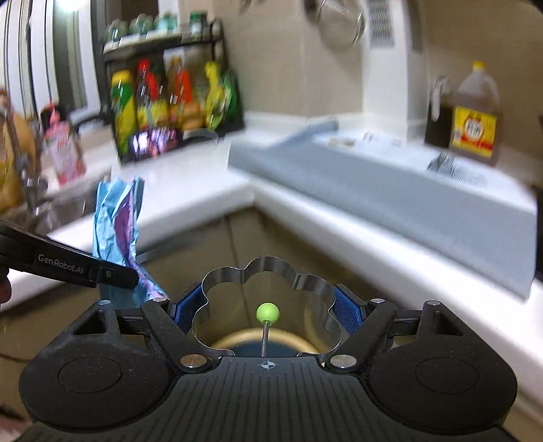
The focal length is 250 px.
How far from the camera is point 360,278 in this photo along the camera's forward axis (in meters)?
0.290

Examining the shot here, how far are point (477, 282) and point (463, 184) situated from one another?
22.7 centimetres

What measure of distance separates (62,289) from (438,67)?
100.6 cm

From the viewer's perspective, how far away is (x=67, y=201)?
0.504 m

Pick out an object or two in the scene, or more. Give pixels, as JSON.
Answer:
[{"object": "green-knobbed pin", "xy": [268, 313]}, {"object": "dark liner", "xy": [268, 342]}]

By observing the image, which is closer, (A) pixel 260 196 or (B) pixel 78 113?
(A) pixel 260 196

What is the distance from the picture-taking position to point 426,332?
66 millimetres

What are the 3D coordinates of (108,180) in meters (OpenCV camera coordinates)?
(-0.419, -0.119, 0.556)

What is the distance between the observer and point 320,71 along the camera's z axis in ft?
1.723

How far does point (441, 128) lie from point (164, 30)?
2.700 ft

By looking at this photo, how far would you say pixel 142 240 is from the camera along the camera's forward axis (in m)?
0.339

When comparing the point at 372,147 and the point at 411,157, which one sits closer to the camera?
the point at 411,157

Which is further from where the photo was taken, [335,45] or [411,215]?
[335,45]

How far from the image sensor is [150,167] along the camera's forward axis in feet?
1.860

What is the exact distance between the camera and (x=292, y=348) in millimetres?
496

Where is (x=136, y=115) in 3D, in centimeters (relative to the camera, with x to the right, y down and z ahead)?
(-37.9, -31.3, 60.2)

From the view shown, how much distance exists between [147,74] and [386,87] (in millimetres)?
667

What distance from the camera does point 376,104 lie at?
608 mm
